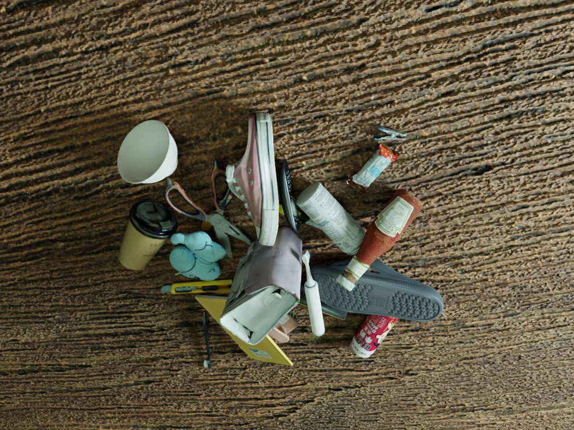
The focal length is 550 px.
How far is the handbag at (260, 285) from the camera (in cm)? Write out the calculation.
Edge pixels: (288, 227), (247, 343)
Real size across the line of sight ≈ 22.7 cm
Size in pixels = sqrt((288 - 247)^2 + (343 - 227)^2) = 123 px
Distance = focal length * real size / size in pixels = 550 * 22.7 / 123 = 101.5 cm
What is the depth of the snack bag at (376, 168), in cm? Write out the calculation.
Edge pixels: (389, 148), (355, 188)
Real size across the line of sight ≈ 9.3 cm
Size in pixels = sqrt((389 - 355)^2 + (188 - 148)^2) = 52 px
Distance = focal length * real size / size in pixels = 550 * 9.3 / 52 = 98.4 cm
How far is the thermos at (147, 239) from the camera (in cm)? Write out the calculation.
Edge pixels: (157, 202), (138, 270)
Real size across the line of sight ≈ 13.6 cm
Size in pixels = sqrt((157 - 138)^2 + (270 - 202)^2) = 71 px
Distance = focal length * real size / size in pixels = 550 * 13.6 / 71 = 105.4 cm
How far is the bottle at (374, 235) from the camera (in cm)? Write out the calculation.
Edge pixels: (412, 195), (341, 286)
Real size across the line of sight ≈ 20.9 cm
Size in pixels = sqrt((412 - 341)^2 + (286 - 195)^2) = 115 px
Distance = focal length * real size / size in pixels = 550 * 20.9 / 115 = 100.0 cm
